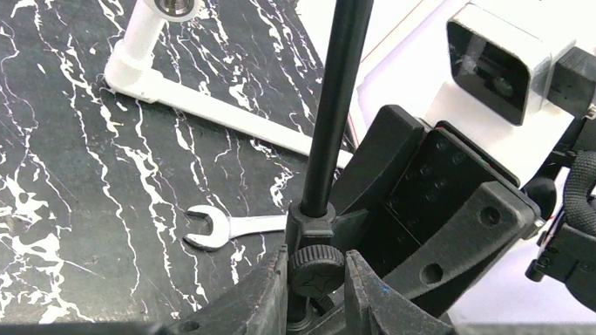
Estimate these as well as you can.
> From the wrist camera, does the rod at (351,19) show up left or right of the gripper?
right
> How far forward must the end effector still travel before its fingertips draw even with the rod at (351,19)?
~0.023 metres
